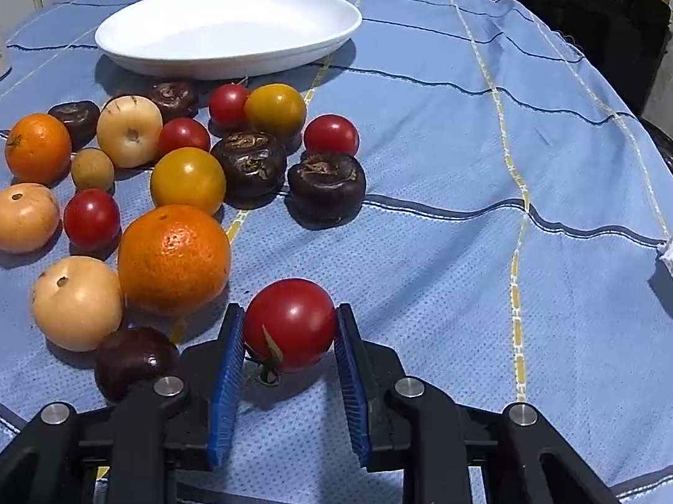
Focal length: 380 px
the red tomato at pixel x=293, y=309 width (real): 1 inch
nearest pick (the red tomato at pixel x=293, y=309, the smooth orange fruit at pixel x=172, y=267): the red tomato
